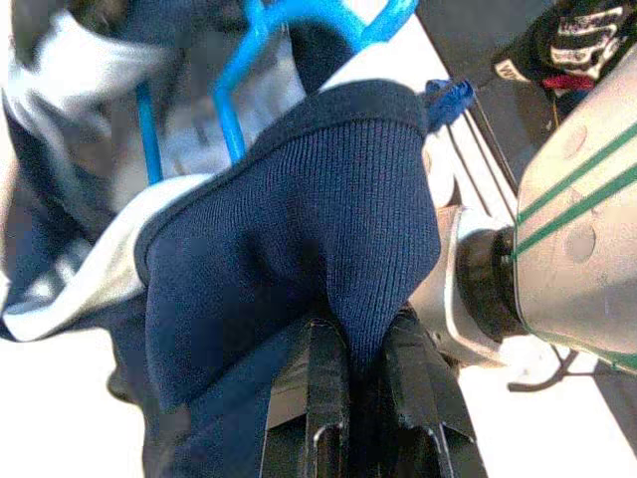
Camera distance of the surface at <388, 357>? Tell me briefly. -> I'd say 0.071 m.
Looking at this photo, what's the depth of the surface at <299, 389>? Tell me briefly. -> The depth is 0.068 m.
Which one is less deep in the scene, the surface at <311, 361> or the surface at <272, 338>? Tell me briefly. -> The surface at <311, 361> is in front.
Distance, the surface at <272, 338> to the surface at <388, 357>? Tell me briefly. -> Around 0.043 m.
Need depth of the surface at <429, 358> from the camera. Tell me briefly. -> Around 0.072 m.
Give me the direct distance from the surface at <429, 358> to the surface at <299, 389>. Tell me briefly. -> Best guess: 0.024 m.
